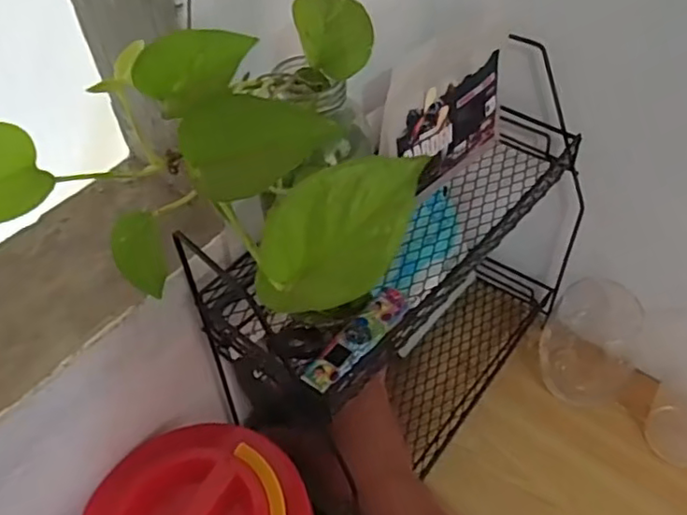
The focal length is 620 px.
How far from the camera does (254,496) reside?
0.396m

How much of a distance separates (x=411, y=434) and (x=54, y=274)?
33.3 centimetres

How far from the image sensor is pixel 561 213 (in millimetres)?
563

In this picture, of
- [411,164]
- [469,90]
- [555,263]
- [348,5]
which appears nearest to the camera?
[411,164]

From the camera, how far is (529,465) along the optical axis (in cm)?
56.0

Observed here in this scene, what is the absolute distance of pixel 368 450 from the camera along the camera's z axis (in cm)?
45.4

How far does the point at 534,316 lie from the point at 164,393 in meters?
0.373

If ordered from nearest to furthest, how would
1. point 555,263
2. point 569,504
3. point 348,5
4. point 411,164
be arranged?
point 411,164
point 348,5
point 569,504
point 555,263

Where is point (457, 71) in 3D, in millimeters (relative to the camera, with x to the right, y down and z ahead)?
(83, -134, 438)

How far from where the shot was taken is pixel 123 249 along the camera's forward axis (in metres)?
0.285

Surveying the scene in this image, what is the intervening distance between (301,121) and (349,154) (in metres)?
0.120

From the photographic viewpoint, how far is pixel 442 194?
495mm

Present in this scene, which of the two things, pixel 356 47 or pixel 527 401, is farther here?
pixel 527 401

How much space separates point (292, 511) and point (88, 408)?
0.139m

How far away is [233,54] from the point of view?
0.213 m

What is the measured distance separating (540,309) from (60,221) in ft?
1.473

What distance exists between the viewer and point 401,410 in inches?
23.14

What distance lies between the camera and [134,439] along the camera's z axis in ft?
1.463

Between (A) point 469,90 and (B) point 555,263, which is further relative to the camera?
(B) point 555,263

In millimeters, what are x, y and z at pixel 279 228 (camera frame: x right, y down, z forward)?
(-22, -10, 216)

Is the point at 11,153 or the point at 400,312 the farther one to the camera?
the point at 400,312

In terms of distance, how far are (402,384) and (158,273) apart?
36.4 cm

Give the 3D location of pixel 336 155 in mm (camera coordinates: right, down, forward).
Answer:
(-3, -53, 318)
